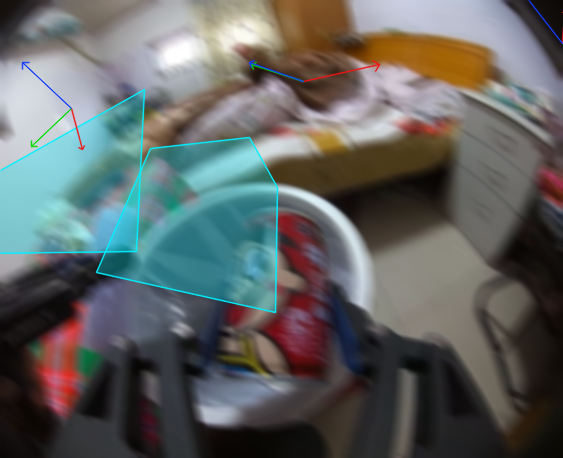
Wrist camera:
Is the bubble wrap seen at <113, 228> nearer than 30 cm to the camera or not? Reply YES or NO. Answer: YES
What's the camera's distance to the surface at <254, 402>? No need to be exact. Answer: 10 cm
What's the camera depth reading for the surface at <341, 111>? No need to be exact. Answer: 68 cm
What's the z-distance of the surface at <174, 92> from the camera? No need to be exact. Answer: 198 cm
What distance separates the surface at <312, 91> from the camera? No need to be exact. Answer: 72 cm
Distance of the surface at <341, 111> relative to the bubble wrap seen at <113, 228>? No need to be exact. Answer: 79 cm
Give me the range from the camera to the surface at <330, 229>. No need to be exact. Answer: 20 cm
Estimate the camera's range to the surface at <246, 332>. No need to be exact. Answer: 8 cm
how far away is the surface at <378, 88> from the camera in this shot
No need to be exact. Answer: 70 cm
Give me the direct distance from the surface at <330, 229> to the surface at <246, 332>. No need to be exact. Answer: 14 cm
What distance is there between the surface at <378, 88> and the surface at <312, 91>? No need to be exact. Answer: 30 cm
